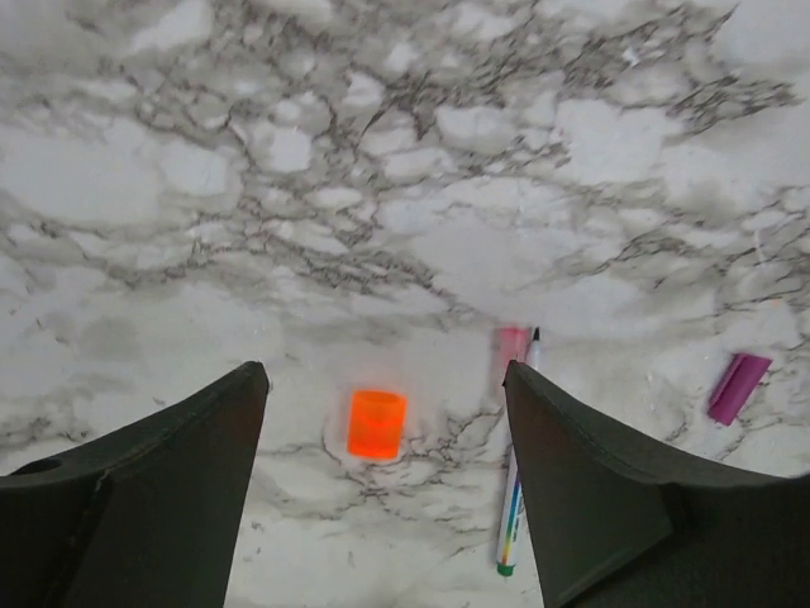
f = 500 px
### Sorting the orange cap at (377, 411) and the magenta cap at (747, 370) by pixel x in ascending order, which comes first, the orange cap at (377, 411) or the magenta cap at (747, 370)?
The orange cap

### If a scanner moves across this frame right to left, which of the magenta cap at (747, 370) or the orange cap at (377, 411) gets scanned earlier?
The magenta cap

